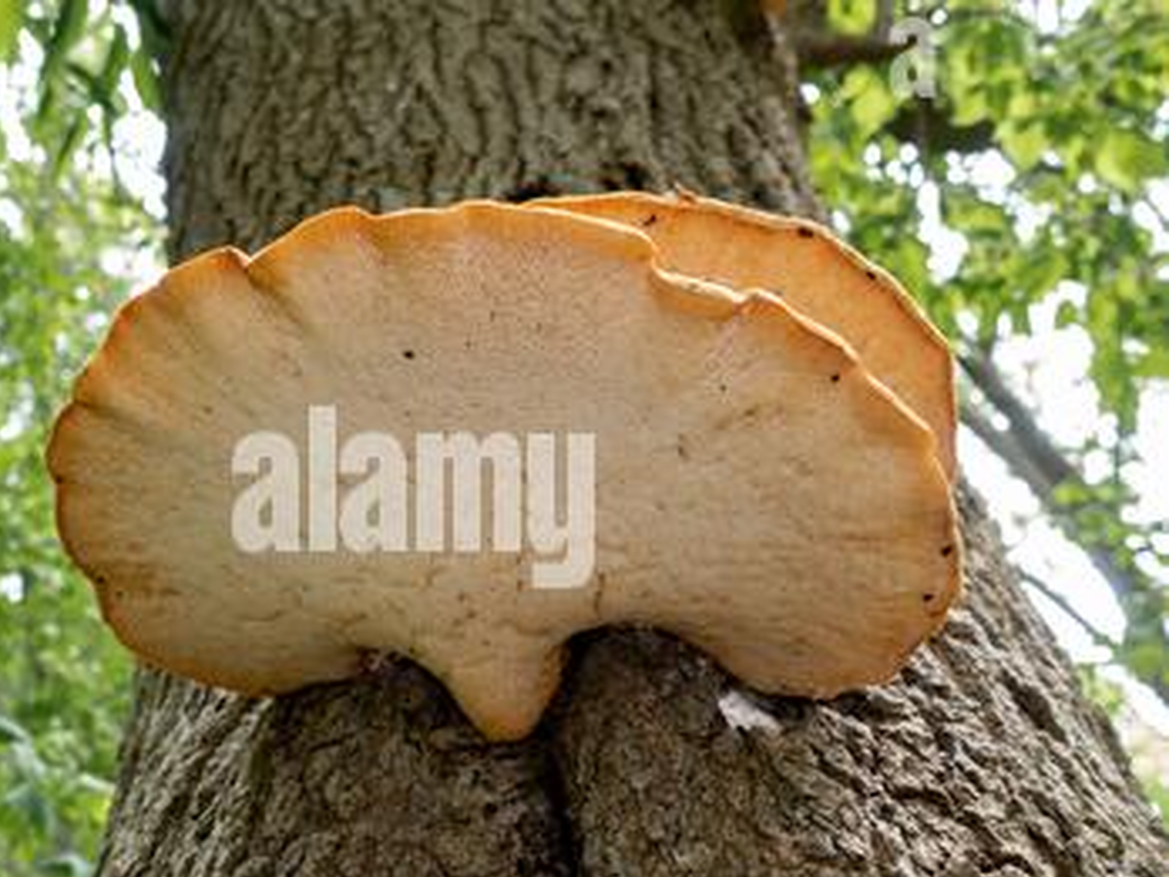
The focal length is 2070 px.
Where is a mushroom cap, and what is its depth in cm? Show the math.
Position in the image: (485, 351)
Endpoints: (55, 431), (948, 498)
Span in pixels = √((948 − 55)² + (498 − 431)²) = 896 px
Physical span ≈ 27.0 cm
Depth = focal length × physical span / span in pixels = 2070 × 27.0 / 896 = 62.4 cm
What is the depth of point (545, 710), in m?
0.700
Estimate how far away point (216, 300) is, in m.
0.609
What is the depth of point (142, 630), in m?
0.702
